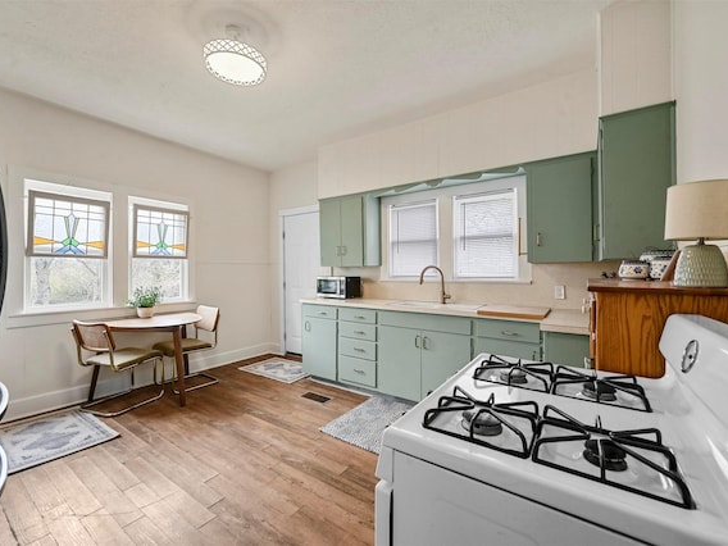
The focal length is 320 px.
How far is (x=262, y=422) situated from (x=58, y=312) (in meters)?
2.23

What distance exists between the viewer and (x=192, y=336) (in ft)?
13.2

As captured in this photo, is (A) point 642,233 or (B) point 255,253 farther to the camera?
(B) point 255,253

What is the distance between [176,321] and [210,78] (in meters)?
2.27

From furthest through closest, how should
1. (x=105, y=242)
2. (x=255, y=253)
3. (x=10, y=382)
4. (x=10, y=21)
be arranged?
(x=255, y=253)
(x=105, y=242)
(x=10, y=382)
(x=10, y=21)

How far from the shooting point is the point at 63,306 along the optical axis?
10.3 ft

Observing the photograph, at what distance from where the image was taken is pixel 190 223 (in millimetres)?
4093

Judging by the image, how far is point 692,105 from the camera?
5.02ft

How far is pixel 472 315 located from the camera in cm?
268

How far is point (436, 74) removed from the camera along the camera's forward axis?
254 cm

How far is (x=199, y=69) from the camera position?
8.08 ft

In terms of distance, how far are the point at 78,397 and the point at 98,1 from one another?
130 inches

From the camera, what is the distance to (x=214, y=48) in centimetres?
203

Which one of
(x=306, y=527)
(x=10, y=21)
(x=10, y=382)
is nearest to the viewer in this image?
(x=306, y=527)

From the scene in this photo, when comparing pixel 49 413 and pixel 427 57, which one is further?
pixel 49 413

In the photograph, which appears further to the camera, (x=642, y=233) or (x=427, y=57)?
(x=427, y=57)

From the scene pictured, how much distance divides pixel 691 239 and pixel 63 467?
361 cm

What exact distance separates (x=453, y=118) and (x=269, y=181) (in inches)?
122

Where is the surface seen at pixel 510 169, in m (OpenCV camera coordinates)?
(1.27, -0.89, 2.79)

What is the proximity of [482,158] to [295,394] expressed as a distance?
2954 mm

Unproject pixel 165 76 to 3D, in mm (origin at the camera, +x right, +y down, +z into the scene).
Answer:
(-1560, -1550, 2542)

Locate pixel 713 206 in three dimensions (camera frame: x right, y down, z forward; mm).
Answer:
(1158, -219, 1071)

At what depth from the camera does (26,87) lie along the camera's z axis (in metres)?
2.72
